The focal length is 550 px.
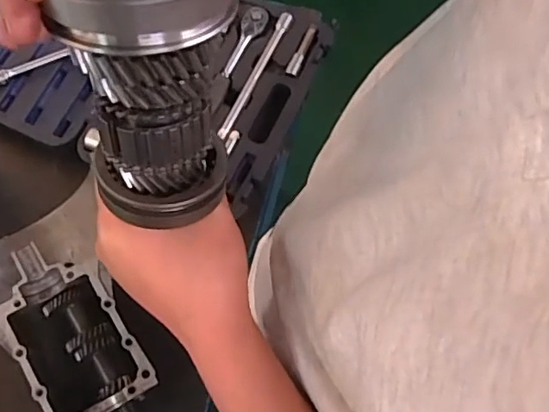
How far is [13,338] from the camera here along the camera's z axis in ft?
2.03

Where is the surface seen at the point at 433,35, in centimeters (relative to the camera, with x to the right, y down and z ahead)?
(7.6, -8.2, 28.6)

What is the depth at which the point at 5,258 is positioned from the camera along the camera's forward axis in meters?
0.74

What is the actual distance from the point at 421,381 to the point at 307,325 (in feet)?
0.39

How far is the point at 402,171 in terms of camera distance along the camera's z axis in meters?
0.26

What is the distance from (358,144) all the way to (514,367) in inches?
6.49

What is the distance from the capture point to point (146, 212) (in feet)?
0.91

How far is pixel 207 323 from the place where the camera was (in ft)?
0.96

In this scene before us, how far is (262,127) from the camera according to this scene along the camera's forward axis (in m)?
0.84

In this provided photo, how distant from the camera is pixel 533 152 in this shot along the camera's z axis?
20.6cm

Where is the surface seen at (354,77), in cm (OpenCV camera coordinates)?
(12.4, -20.2, 91.8)

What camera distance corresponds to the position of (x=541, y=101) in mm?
204

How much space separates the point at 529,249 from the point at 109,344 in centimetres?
58.5

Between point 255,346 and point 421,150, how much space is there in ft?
0.43

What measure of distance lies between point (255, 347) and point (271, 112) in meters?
0.60

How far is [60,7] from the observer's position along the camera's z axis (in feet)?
0.67

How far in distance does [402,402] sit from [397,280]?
5.1 centimetres

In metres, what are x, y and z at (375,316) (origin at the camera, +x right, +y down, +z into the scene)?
(0.043, 0.049, 0.243)
